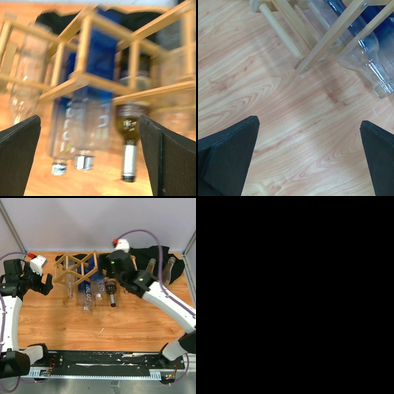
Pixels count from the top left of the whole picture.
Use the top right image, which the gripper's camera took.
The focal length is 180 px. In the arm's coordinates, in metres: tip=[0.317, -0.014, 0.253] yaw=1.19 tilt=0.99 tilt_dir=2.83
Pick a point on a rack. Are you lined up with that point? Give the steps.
Rack: pixel (326, 36)
Where the gripper would land if lowered vertically: (321, 120)
Gap right in the picture ≈ 0.013 m
Gap up in the picture ≈ 0.091 m
Picture right, in the arm's axes = (cos(yaw), sin(yaw)) = (cos(1.19), sin(1.19)) = (0.372, 0.928)
Picture up, in the arm's axes = (-sin(yaw), cos(yaw)) = (-0.928, 0.372)
Move = gap right × picture right + gap up × picture up = 0.013 × (0.372, 0.928) + 0.091 × (-0.928, 0.372) = (-0.080, 0.046) m
Target = tip + move = (0.317, -0.014) + (-0.080, 0.046) = (0.237, 0.032) m
Distance to move = √((-0.080)² + 0.046²) = 0.092 m
Lined up (within 0.02 m)? 0.092 ≥ 0.02, so no
